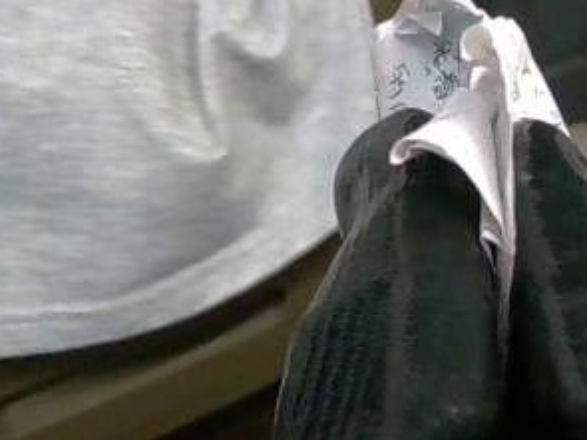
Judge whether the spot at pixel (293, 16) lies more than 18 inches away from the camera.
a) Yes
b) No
b
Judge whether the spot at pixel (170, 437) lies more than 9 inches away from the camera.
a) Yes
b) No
a
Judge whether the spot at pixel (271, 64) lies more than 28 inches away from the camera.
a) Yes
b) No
b
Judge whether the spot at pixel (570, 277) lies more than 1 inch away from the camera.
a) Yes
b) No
a
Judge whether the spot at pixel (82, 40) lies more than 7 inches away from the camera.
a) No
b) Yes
b
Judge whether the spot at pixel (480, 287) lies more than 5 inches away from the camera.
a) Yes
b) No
b
